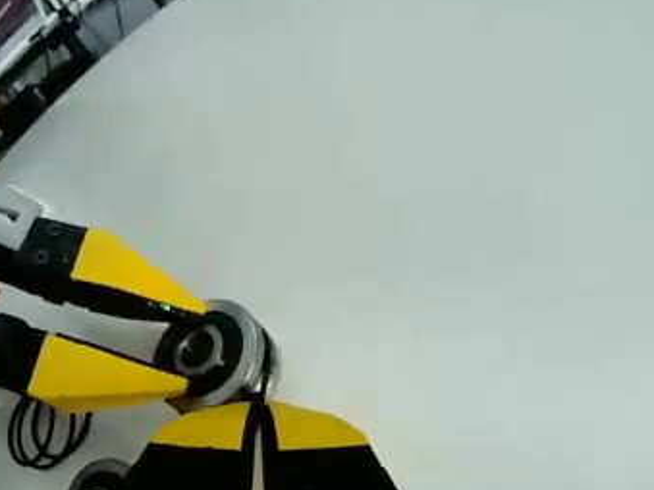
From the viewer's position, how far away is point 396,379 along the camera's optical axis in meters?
0.122

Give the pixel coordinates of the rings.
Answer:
[37, 436]

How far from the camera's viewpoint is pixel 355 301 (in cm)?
14.4

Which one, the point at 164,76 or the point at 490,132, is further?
the point at 164,76

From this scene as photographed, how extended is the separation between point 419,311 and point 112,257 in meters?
0.103

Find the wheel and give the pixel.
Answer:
(218, 353)

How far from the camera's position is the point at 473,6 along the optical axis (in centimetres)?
24.7

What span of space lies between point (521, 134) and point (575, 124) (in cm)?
2.8

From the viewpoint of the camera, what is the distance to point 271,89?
26.1cm

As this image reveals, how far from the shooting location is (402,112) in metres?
0.199

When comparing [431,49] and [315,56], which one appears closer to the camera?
[431,49]

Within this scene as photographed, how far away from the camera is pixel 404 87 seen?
8.34 inches

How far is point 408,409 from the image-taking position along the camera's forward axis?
0.115 metres

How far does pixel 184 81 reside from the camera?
0.328 metres

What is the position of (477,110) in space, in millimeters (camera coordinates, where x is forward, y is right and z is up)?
(182, 75, 62)

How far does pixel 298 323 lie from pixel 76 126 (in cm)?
38.6

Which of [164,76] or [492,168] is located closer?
[492,168]

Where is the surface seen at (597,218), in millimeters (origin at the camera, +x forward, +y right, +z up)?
(127, 101, 6)

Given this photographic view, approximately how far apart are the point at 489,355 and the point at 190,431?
87 millimetres
